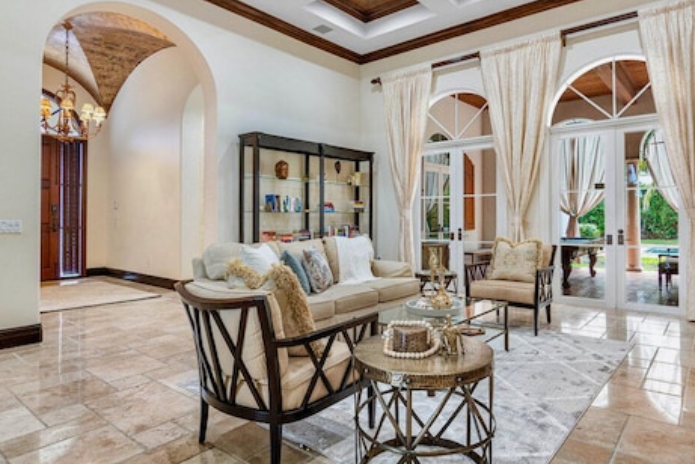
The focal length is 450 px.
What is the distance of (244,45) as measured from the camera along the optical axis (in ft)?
20.0

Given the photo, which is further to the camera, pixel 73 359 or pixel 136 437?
pixel 73 359

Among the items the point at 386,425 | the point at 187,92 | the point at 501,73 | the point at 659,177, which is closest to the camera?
the point at 386,425

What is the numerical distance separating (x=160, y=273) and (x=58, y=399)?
500cm

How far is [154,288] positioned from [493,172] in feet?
18.8

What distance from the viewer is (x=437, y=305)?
320cm

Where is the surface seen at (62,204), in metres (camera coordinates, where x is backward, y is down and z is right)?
(-9.10, -0.53, -5.37)

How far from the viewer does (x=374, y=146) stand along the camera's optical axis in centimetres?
758

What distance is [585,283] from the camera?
5.63m

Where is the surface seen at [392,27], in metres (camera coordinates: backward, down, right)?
(-6.54, -2.94, 0.67)

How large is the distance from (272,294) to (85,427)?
1.47m

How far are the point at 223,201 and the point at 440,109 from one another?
140 inches

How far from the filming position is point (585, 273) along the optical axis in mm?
5625

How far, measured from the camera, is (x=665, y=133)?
4.76m

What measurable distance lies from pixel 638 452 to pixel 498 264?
2.98 meters

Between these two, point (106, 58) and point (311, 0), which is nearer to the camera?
point (311, 0)

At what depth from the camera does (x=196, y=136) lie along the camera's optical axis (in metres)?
7.65

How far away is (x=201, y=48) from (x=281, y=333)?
4712 millimetres

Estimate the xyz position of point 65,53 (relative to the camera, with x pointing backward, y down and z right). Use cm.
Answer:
(-834, -310, -485)

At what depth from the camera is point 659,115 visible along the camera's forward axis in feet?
15.7

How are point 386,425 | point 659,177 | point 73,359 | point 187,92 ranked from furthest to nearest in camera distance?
point 187,92
point 659,177
point 73,359
point 386,425

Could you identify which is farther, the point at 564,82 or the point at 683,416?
the point at 564,82

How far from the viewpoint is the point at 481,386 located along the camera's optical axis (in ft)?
9.92
